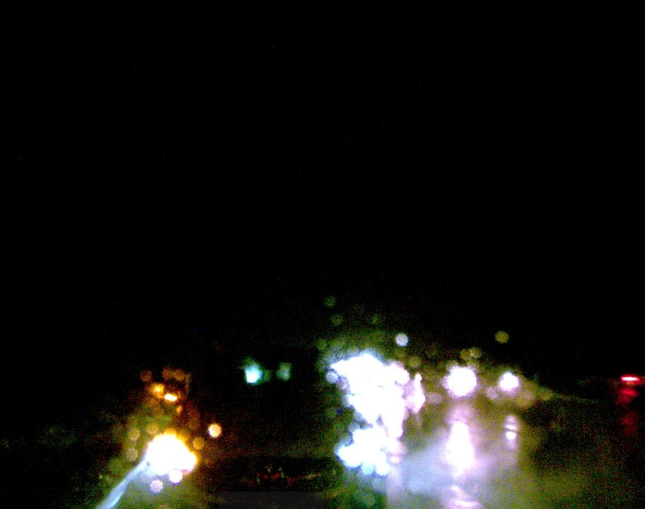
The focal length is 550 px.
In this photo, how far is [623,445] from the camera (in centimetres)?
408

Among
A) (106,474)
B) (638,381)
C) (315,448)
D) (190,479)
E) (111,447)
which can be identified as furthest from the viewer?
(638,381)

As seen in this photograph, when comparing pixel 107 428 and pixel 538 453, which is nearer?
pixel 538 453

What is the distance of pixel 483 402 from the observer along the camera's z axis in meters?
15.7

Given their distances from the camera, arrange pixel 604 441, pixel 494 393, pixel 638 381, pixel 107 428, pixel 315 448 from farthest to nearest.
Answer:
pixel 638 381, pixel 494 393, pixel 107 428, pixel 604 441, pixel 315 448

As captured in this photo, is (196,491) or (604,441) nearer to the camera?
(196,491)

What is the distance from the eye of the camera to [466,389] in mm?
15820

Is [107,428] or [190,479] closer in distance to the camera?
[190,479]

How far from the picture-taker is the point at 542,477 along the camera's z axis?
22.5 feet

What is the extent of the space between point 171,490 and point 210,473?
1.39 feet

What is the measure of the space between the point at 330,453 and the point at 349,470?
0.64 ft

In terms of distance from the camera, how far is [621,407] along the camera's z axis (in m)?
17.4

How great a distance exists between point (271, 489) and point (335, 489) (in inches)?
17.7

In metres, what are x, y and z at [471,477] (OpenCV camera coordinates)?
(1.69, 2.50, 5.95)

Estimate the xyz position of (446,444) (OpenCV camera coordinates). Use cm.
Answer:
(149, 224, 634)

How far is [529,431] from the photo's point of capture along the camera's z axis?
11236 mm

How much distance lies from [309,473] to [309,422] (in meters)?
0.97

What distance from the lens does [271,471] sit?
3535 mm

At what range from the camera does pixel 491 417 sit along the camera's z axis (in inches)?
615

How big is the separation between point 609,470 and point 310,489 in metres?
2.53

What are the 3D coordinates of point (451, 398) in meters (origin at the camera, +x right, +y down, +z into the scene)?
(3.91, 4.32, 16.29)

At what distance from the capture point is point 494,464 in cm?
516

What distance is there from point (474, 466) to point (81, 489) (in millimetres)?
4324
